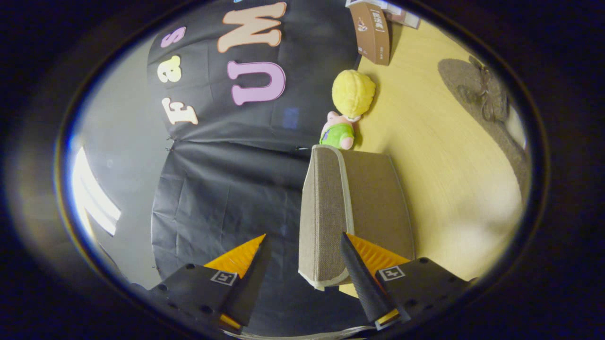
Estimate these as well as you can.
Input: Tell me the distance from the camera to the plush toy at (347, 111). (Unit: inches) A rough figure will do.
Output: About 16 inches.
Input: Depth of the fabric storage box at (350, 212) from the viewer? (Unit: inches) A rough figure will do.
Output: About 8 inches.
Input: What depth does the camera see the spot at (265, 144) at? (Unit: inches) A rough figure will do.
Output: About 38 inches.
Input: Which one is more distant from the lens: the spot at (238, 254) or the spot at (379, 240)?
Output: The spot at (379, 240).
